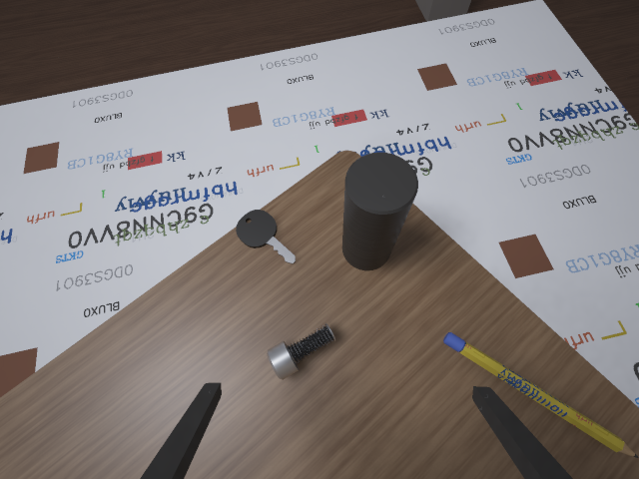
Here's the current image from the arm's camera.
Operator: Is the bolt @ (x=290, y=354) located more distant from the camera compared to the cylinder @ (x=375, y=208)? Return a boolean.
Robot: true
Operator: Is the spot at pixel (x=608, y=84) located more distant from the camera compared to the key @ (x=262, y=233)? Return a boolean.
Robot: true
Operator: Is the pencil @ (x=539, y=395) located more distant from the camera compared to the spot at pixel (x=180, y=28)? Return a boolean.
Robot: false
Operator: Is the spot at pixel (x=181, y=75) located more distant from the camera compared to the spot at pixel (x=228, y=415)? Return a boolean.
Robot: true
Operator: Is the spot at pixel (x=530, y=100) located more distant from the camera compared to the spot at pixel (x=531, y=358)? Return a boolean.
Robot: true
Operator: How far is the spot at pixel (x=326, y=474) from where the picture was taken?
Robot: 17.9 cm
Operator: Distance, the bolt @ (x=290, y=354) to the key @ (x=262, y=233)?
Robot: 8.5 cm
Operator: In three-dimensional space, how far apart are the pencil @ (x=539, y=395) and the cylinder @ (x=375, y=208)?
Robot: 14.1 cm
